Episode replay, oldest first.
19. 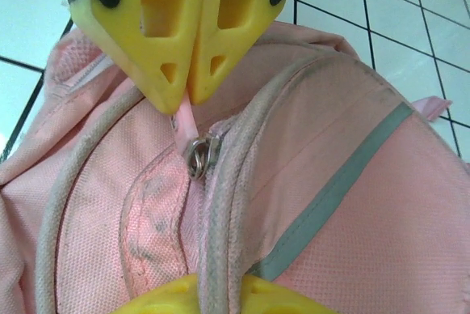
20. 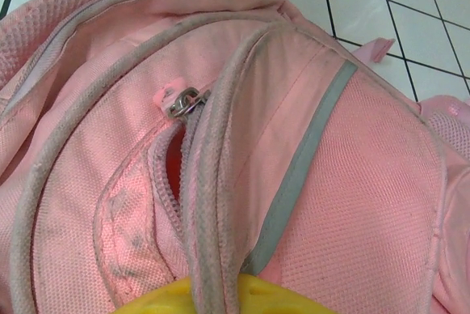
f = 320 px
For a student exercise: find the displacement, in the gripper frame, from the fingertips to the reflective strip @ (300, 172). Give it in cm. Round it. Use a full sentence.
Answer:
In gripper coordinates, the offset from the fingertips to the reflective strip @ (300, 172) is 4 centimeters right, 1 centimeter up and 6 centimeters forward.
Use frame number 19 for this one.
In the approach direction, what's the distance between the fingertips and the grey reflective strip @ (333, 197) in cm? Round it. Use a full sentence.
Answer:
Projected onto the approach axis, the distance from the fingertips to the grey reflective strip @ (333, 197) comes to 5 centimeters.
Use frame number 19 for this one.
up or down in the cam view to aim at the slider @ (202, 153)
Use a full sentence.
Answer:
In the camera picture, the vertical way to aim at the slider @ (202, 153) is up.
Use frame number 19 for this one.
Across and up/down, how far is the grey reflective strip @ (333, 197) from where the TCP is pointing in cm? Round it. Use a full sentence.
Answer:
Getting the TCP in line with the grey reflective strip @ (333, 197) takes 5 centimeters right and 0 centimeters up.
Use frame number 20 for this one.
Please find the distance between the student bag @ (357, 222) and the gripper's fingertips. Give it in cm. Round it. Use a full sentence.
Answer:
The student bag @ (357, 222) sits 9 centimeters from the gripper's fingertips.
